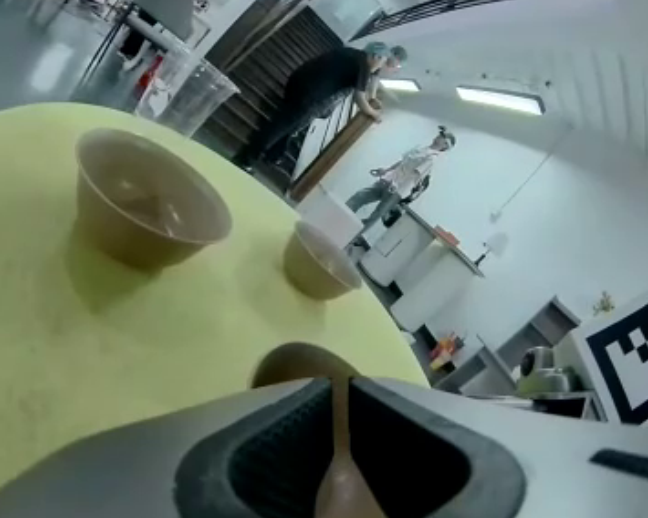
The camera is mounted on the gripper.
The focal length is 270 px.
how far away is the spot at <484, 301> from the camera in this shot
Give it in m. The depth is 2.09m.
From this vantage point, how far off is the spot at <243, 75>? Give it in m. It's roughly 2.73m from the lens.
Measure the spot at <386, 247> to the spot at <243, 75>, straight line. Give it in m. 2.50m
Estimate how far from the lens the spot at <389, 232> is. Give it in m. 2.64m, roughly.
